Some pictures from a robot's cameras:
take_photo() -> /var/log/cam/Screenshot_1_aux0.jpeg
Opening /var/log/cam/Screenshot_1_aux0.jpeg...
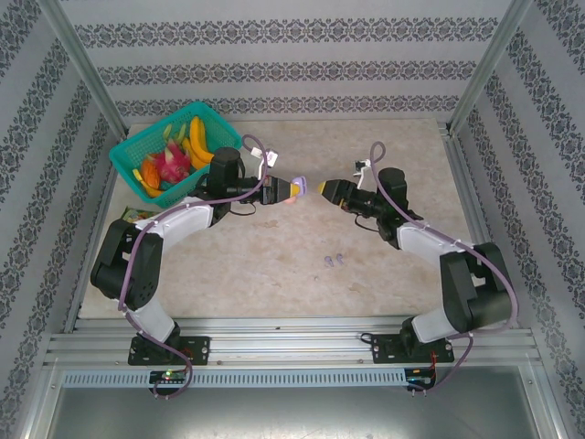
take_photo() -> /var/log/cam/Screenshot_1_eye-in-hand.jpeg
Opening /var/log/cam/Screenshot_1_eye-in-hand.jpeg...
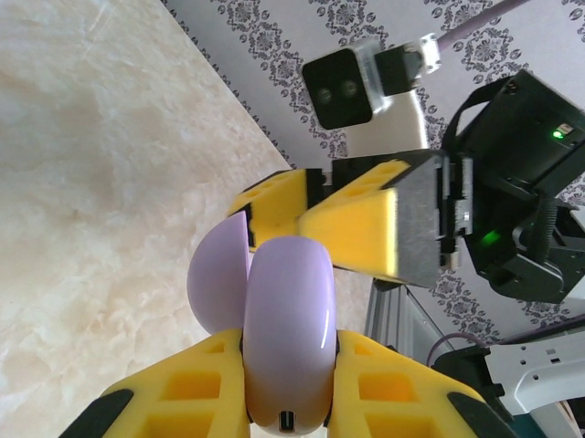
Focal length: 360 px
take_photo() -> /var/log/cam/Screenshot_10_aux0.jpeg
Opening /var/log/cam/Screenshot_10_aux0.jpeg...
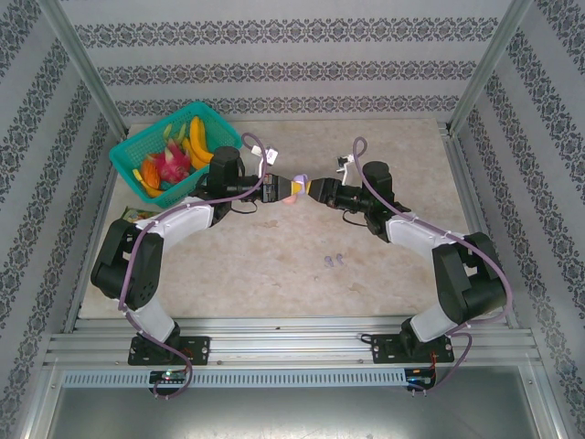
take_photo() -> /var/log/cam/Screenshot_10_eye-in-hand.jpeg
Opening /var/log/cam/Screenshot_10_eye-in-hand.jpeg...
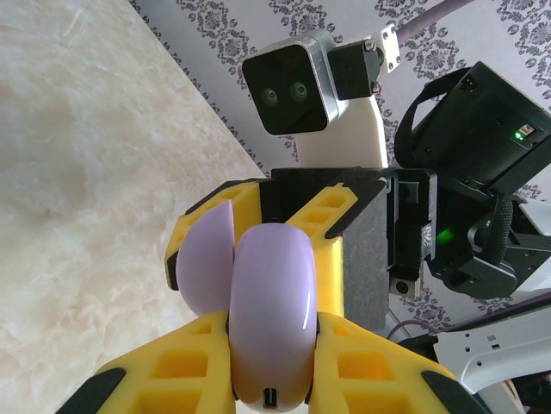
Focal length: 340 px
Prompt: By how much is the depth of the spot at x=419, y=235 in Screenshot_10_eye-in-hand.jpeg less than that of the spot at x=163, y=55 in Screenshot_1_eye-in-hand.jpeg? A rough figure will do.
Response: 35 cm

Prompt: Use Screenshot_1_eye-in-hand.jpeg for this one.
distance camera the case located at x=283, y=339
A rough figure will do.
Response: roughly 7 cm

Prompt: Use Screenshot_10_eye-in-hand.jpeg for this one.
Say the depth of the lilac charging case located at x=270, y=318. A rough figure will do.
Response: roughly 7 cm

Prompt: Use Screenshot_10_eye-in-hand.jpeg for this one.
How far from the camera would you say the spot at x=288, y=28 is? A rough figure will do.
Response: roughly 59 cm

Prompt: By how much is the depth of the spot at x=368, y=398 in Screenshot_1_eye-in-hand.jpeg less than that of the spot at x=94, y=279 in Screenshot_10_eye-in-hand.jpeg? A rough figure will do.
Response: 22 cm

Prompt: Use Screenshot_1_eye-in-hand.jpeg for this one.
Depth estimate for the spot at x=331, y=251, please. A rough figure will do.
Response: roughly 14 cm

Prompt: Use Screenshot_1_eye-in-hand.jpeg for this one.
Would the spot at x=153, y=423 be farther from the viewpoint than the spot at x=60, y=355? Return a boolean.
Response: false

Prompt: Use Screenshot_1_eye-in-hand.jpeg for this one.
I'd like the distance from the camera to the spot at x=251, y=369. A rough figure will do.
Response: roughly 7 cm

